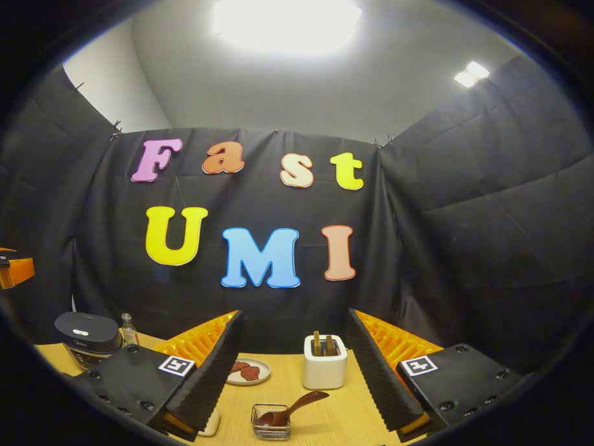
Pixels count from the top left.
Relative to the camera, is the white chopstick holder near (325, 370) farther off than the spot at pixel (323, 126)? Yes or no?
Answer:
no
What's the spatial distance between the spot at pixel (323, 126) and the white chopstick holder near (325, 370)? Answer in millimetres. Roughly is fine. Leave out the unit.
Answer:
3371
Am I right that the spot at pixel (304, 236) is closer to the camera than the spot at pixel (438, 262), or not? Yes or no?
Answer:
no
